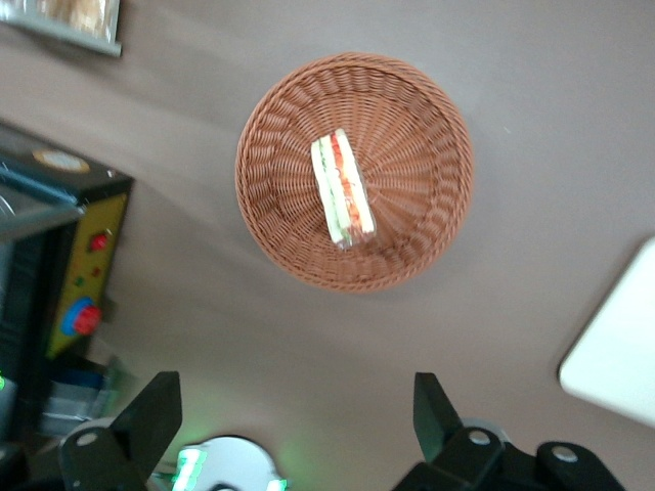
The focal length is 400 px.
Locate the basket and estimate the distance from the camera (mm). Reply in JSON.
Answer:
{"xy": [409, 221], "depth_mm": 543}

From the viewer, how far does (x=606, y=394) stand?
0.61 meters

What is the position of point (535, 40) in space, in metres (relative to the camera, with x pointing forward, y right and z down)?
(0.480, 0.250, -0.256)

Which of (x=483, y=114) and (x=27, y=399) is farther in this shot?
(x=27, y=399)

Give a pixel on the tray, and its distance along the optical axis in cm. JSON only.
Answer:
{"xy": [619, 362], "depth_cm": 59.8}

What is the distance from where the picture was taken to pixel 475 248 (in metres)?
0.56

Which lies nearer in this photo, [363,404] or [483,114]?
[483,114]

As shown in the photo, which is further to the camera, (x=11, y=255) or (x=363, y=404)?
(x=363, y=404)

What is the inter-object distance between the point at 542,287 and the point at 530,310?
0.126 ft

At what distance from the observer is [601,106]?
497 mm

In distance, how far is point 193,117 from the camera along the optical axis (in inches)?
21.00

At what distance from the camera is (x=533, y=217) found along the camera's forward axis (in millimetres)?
544

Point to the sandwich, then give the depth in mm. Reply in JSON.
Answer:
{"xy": [342, 189], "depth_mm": 458}

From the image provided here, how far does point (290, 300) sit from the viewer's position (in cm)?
60.6

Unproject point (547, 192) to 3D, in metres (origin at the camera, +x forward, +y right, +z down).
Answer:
(0.533, 0.293, -0.078)

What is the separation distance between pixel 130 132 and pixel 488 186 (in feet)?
1.63

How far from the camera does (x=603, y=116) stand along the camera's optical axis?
1.642 feet

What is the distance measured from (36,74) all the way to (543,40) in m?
0.66

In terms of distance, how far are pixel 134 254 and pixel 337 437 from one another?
1.467 ft

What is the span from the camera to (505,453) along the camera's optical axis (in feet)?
0.33
